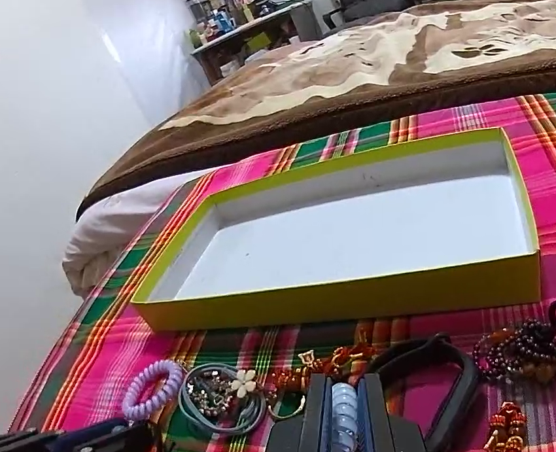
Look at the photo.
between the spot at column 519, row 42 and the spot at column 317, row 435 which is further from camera the spot at column 519, row 42
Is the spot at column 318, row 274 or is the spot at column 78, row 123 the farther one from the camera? the spot at column 78, row 123
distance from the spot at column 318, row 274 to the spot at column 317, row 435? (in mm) ~192mm
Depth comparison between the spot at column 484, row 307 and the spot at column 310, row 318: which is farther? the spot at column 310, row 318
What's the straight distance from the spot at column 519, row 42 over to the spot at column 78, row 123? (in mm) ~1701mm
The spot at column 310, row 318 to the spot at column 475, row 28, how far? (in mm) ~1137mm
